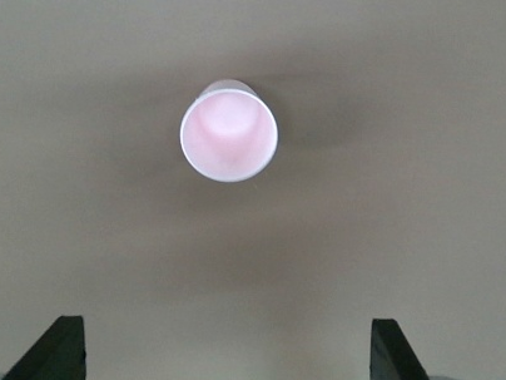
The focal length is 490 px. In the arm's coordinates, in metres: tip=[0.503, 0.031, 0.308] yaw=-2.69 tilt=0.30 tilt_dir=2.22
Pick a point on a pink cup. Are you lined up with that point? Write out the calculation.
Pink cup: pixel (227, 133)
Spot straight below the gripper: (228, 88)
Gap right in the image ≈ -0.003 m
Gap up in the image ≈ -0.040 m
Image right, in the arm's axes = (cos(yaw), sin(yaw)) = (cos(-2.69), sin(-2.69)) = (-0.900, -0.436)
Image up, in the arm's axes = (-sin(yaw), cos(yaw)) = (0.436, -0.900)
Move = gap right × image right + gap up × image up = -0.003 × (-0.900, -0.436) + (-0.040) × (0.436, -0.900) = (-0.015, 0.037) m
Target = tip + move = (0.503, 0.031) + (-0.015, 0.037) = (0.488, 0.068) m
Distance to move = √((-0.015)² + 0.037²) = 0.040 m
Lined up (within 0.02 m)? 0.040 ≥ 0.02, so no
